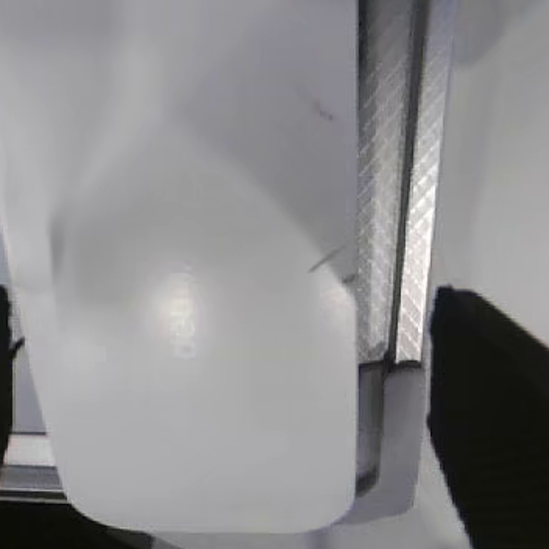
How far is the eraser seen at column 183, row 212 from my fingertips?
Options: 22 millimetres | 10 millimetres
22 millimetres
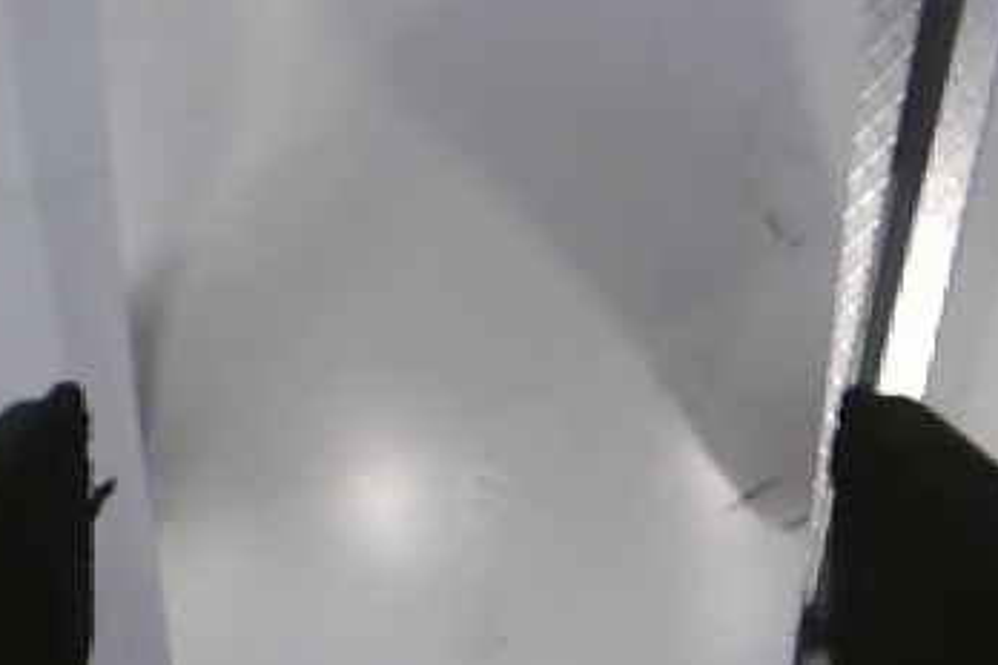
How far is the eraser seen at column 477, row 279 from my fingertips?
18 millimetres.
